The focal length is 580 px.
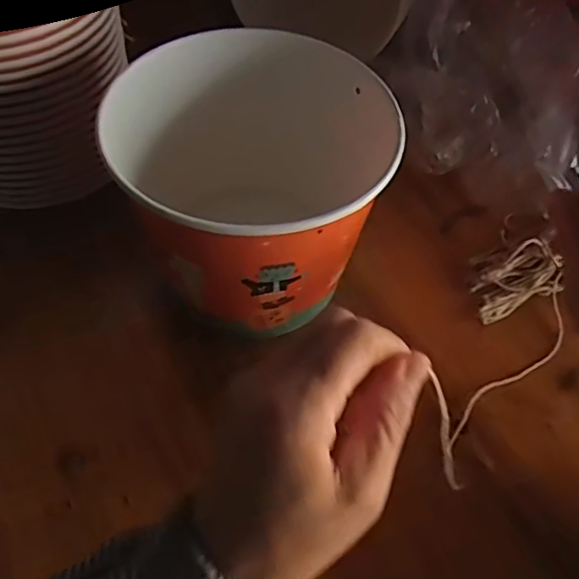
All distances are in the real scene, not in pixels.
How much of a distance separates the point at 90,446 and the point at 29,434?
39mm

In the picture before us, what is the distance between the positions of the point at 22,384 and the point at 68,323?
0.049m

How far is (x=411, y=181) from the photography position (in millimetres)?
468

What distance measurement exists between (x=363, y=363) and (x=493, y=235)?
28.3cm

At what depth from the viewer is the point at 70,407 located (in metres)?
0.354

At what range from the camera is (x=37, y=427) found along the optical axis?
34.7 cm

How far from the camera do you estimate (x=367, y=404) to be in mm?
213

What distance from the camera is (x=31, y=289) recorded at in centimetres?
41.1

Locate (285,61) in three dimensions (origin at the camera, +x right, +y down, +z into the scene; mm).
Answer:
(-2, -139, 350)

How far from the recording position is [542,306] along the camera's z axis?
0.413 meters

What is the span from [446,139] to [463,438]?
23.1cm

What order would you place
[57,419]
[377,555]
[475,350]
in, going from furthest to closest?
[475,350] → [57,419] → [377,555]

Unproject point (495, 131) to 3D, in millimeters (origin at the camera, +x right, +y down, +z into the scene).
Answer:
(156, -120, 437)

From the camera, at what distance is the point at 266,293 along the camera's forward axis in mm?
333

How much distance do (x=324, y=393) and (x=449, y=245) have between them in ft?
0.943

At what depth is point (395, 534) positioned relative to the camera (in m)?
0.315

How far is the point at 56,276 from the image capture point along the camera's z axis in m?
0.413

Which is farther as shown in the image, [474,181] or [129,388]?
[474,181]

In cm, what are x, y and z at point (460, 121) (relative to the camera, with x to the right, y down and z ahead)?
(13.3, -13.1, 44.7)

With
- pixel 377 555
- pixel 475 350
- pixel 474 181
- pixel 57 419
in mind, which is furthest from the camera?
pixel 474 181

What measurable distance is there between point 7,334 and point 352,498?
0.286 metres

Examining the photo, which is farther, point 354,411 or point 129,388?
point 129,388

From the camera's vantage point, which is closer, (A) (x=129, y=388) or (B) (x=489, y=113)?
(A) (x=129, y=388)
